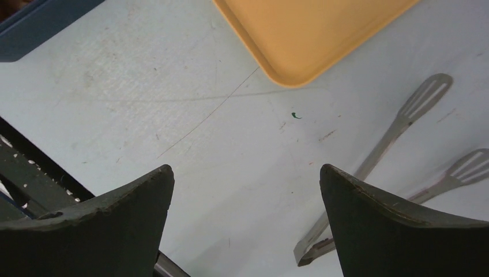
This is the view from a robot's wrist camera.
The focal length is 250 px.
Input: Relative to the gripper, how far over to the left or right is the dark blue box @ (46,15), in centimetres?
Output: Something like 17.1 cm to the left.
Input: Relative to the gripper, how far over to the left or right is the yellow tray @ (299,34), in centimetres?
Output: Something like 5.6 cm to the right.
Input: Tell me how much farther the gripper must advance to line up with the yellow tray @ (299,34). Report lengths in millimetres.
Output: I'd say 166 mm.
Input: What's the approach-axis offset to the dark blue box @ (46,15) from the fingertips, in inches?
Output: Still 5.3 in.
